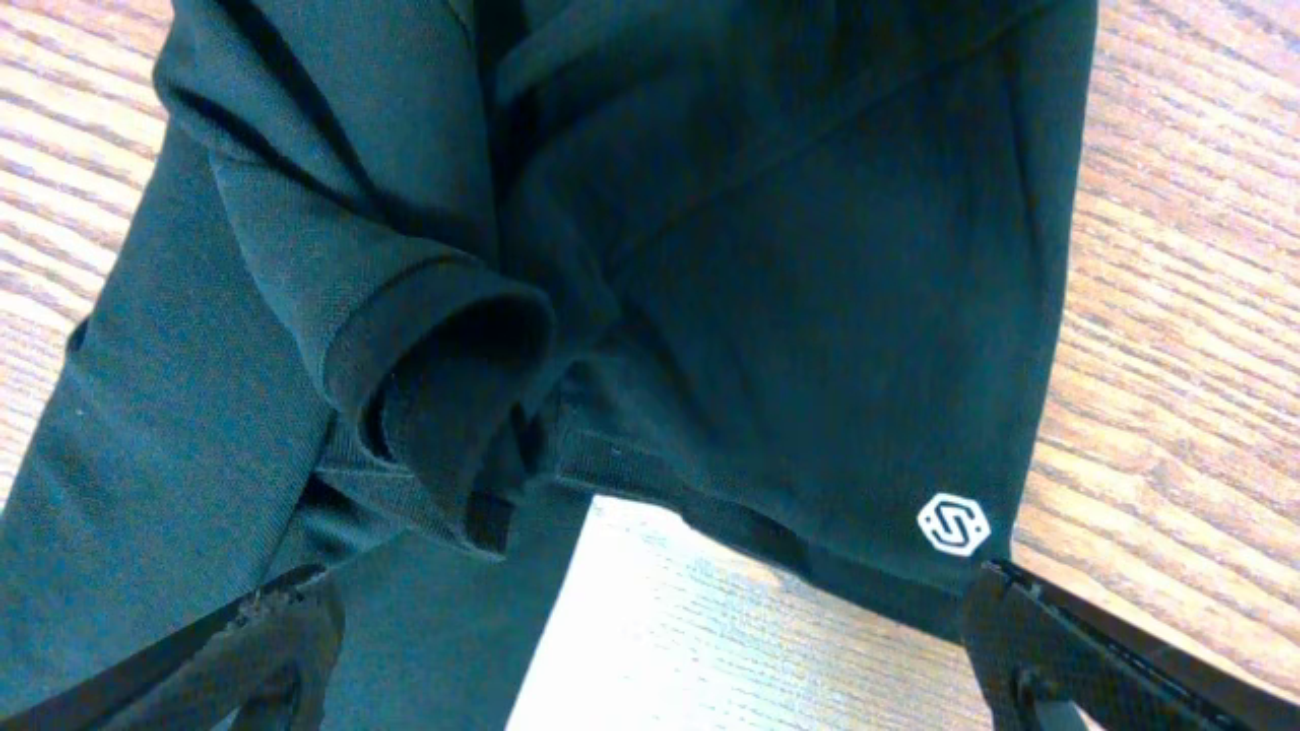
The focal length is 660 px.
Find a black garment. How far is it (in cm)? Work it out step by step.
Pixel: (630, 250)
Edges: (68, 364), (1049, 364)
Apparent size = 1049 - 68 = 981 px
Actual size ≈ 26.2 cm
Distance from the camera = focal length * actual size / apparent size = 660 * 26.2 / 981 = 17.6 cm
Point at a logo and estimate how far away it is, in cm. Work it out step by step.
Pixel: (949, 518)
Edges: (931, 500), (975, 545)
Apparent size = sqrt((975 - 931)^2 + (545 - 500)^2) = 63 px
Actual size ≈ 1.8 cm
Distance from the camera = focal length * actual size / apparent size = 660 * 1.8 / 63 = 18.9 cm
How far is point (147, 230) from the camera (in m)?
0.161
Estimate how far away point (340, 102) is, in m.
0.145
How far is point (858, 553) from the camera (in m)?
0.188
